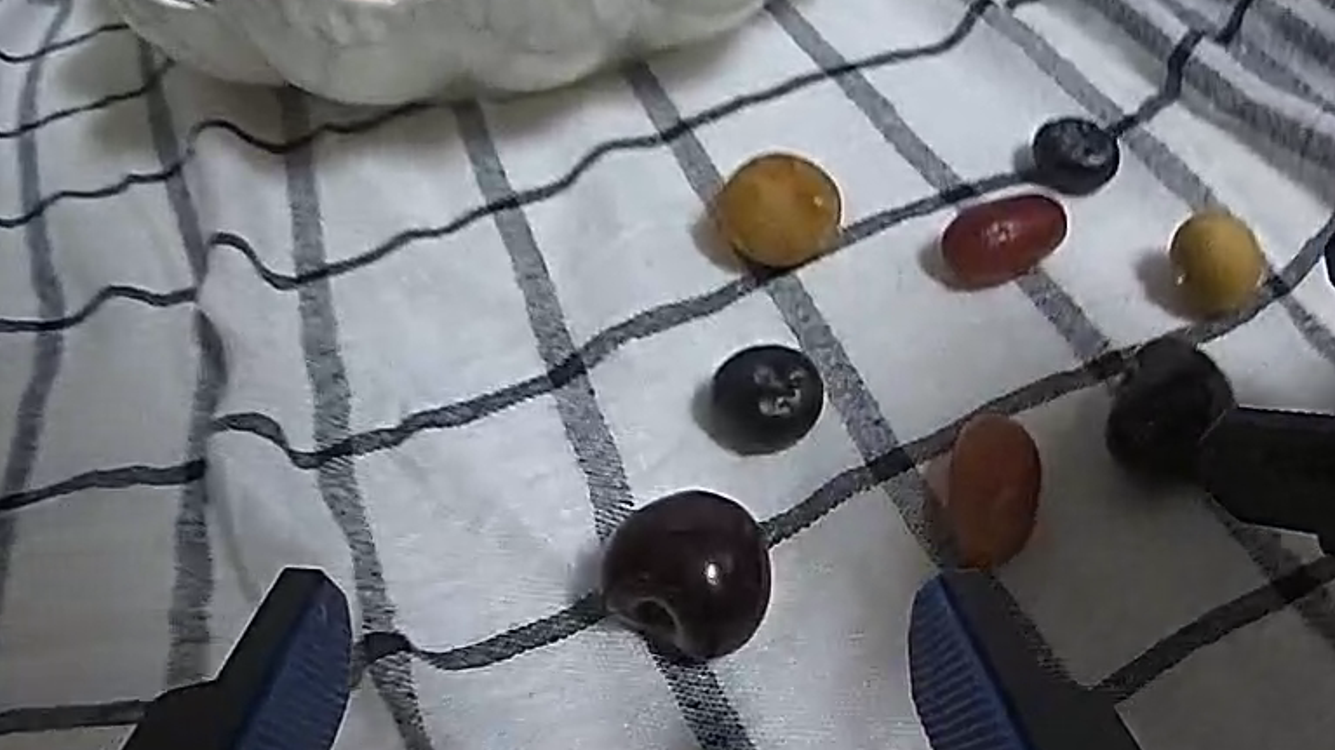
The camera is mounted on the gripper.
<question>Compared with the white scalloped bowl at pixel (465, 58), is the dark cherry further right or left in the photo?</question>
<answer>right</answer>
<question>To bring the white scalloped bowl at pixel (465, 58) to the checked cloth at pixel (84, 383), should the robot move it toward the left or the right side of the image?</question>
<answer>left</answer>
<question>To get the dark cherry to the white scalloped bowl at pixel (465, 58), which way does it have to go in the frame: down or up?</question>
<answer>up</answer>
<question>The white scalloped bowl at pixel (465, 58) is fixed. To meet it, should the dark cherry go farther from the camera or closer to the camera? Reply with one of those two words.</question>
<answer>farther</answer>
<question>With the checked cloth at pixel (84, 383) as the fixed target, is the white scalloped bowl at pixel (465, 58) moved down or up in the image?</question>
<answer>down</answer>
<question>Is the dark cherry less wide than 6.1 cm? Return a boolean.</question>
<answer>true</answer>
